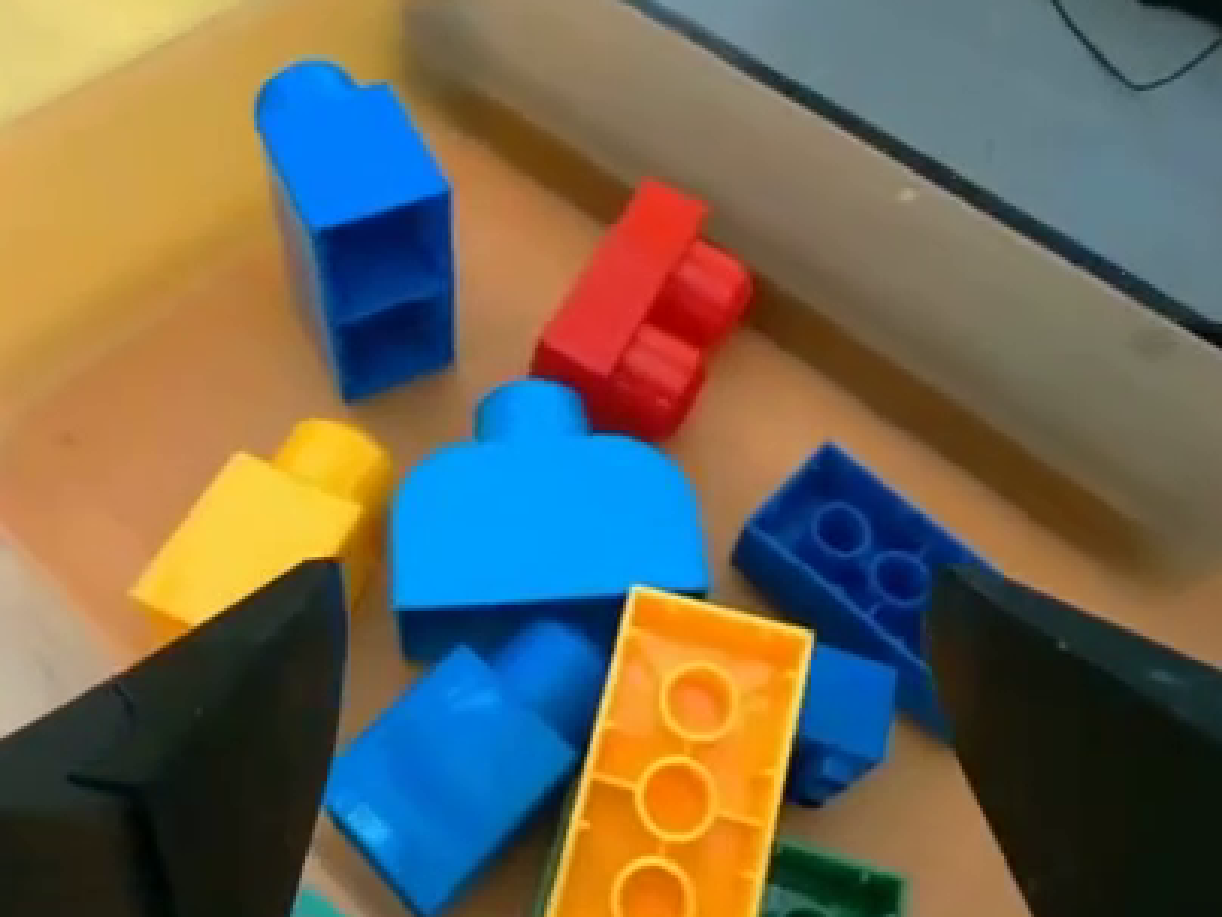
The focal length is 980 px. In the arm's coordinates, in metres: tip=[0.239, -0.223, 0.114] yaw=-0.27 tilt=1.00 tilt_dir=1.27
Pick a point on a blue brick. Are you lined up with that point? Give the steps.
Blue brick: pixel (358, 177)
Where the gripper would land, going straight down: (596, 782)
Offset right in the image ≈ -0.051 m
Offset up in the image ≈ 0.119 m
Image right, in the arm's axes = (cos(yaw), sin(yaw)) = (cos(-0.27), sin(-0.27)) = (0.964, -0.267)
Image up, in the arm's axes = (-sin(yaw), cos(yaw)) = (0.267, 0.964)
Move = offset right * image right + offset up * image up = -0.051 * (0.964, -0.267) + 0.119 * (0.267, 0.964) = (-0.017, 0.128) m
Goal = tip + move = (0.239, -0.223) + (-0.017, 0.128) = (0.222, -0.095) m
Distance to move = sqrt((-0.017)^2 + 0.128^2) = 0.129 m
Lined up (within 0.02 m)? 0.129 >= 0.02, so no
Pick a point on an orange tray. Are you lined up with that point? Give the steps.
Orange tray: pixel (43, 295)
Where the gripper would land, going straight down: (596, 782)
Offset right in the image ≈ -0.131 m
Offset up in the image ≈ 0.118 m
Image right, in the arm's axes = (cos(yaw), sin(yaw)) = (cos(-0.27), sin(-0.27)) = (0.964, -0.267)
Image up, in the arm's axes = (-sin(yaw), cos(yaw)) = (0.267, 0.964)
Move = offset right * image right + offset up * image up = -0.131 * (0.964, -0.267) + 0.118 * (0.267, 0.964) = (-0.095, 0.149) m
Goal = tip + move = (0.239, -0.223) + (-0.095, 0.149) = (0.144, -0.074) m
Distance to move = sqrt((-0.095)^2 + 0.149^2) = 0.177 m
Lined up (within 0.02 m)? 0.177 >= 0.02, so no
